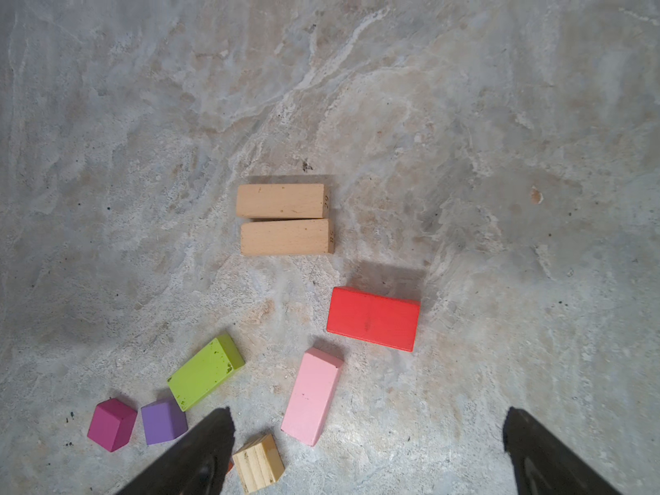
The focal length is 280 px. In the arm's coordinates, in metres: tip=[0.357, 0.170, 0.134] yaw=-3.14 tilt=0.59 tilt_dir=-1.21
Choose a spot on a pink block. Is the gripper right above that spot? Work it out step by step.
Pink block: pixel (319, 372)
Spot straight below the gripper: (401, 349)
Error right in the picture ~ -0.060 m
Error up in the picture ~ -0.015 m
Picture right, in the arm's axes = (cos(yaw), sin(yaw)) = (cos(-3.14), sin(-3.14)) = (-1.000, -0.002)
Picture up, in the arm's axes = (-sin(yaw), cos(yaw)) = (0.002, -1.000)
Move = error right * picture right + error up * picture up = -0.060 * (-1.000, -0.002) + (-0.015) * (0.002, -1.000) = (0.060, 0.015) m
Goal = tip + move = (0.357, 0.170) + (0.060, 0.015) = (0.417, 0.185) m
Length of the move = sqrt(0.060**2 + 0.015**2) = 0.062 m
Lined up (within 0.02 m)? 0.062 >= 0.02, so no
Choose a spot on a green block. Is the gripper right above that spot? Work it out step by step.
Green block: pixel (217, 361)
Spot straight below the gripper: (401, 349)
Error right in the picture ~ -0.148 m
Error up in the picture ~ -0.012 m
Picture right, in the arm's axes = (cos(yaw), sin(yaw)) = (cos(-3.14), sin(-3.14)) = (-1.000, -0.002)
Picture up, in the arm's axes = (-sin(yaw), cos(yaw)) = (0.002, -1.000)
Move = error right * picture right + error up * picture up = -0.148 * (-1.000, -0.002) + (-0.012) * (0.002, -1.000) = (0.148, 0.012) m
Goal = tip + move = (0.357, 0.170) + (0.148, 0.012) = (0.505, 0.182) m
Length of the move = sqrt(0.148**2 + 0.012**2) = 0.148 m
Lined up (within 0.02 m)? 0.148 >= 0.02, so no
